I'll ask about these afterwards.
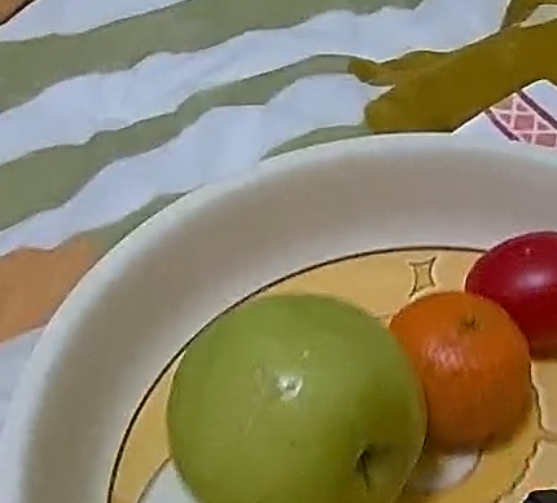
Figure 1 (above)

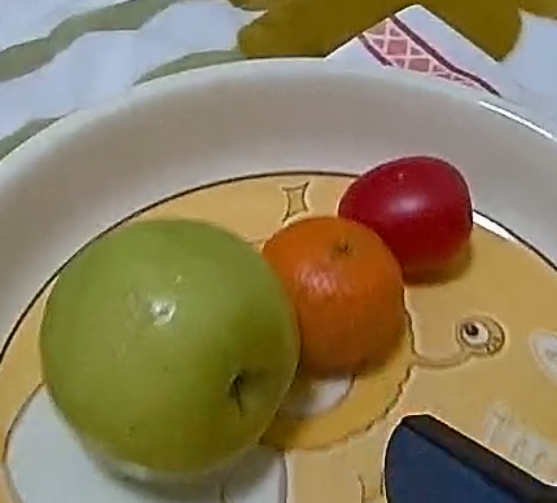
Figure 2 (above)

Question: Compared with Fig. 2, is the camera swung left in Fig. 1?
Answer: yes

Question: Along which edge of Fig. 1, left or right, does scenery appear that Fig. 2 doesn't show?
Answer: left

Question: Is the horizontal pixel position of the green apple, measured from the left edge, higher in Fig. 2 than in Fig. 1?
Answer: no

